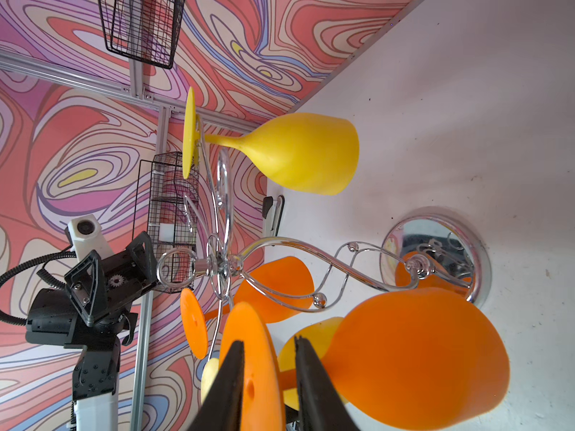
Q: Is point (488, 329) further away from the camera than point (476, 185)? Answer yes or no.
A: no
Q: Is point (52, 123) further away from the camera than point (249, 378)? Answer yes or no.
A: yes
Q: Is point (74, 147) further away from the camera than point (508, 252)? Answer yes or no.
A: yes
Q: Is point (109, 188) less than 30 cm away from where the picture was taken? Answer yes or no.
A: no
Q: Can you estimate how far point (109, 188) is from point (249, 378)?
A: 78.6 cm
Q: What is the distance between point (52, 123) and point (74, 147), measured point to point?
A: 7.9 cm
